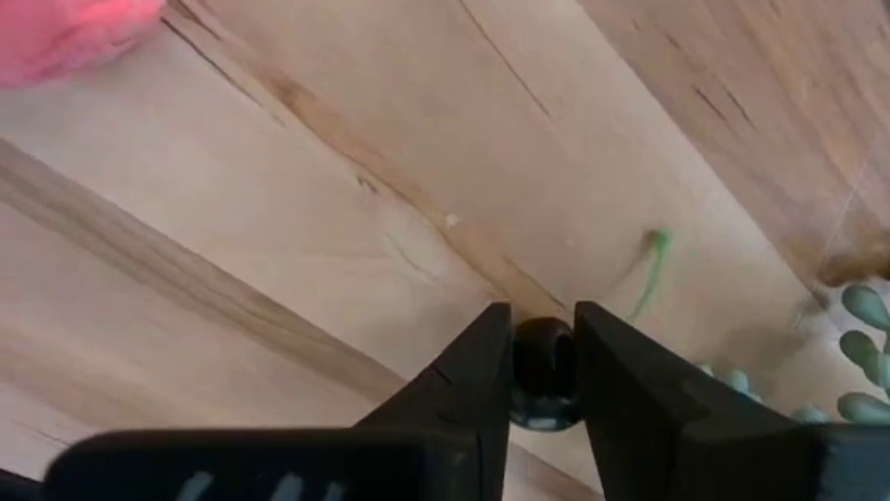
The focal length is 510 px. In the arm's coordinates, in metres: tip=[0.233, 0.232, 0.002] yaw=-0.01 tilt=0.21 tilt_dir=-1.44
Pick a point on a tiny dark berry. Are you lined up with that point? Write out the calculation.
Tiny dark berry: at (539, 375)
Spot straight below the gripper: (543, 285)
Gap right in the picture ≈ -0.002 m
Gap up in the picture ≈ -0.010 m
Picture right, in the arm's axes = (cos(yaw), sin(yaw)) = (cos(-0.01), sin(-0.01)) = (1.000, -0.010)
Picture up, in the arm's axes = (-sin(yaw), cos(yaw)) = (0.010, 1.000)
Move = gap right · picture right + gap up · picture up = -0.002 · (1.000, -0.010) + (-0.010) · (0.010, 1.000) = (-0.002, -0.010) m
Target = tip + move = (0.233, 0.232) + (-0.002, -0.010) = (0.231, 0.222) m
Length of the move = √((-0.002)² + (-0.010)²) = 0.010 m
Lined up (within 0.02 m)? 0.010 < 0.02, so yes
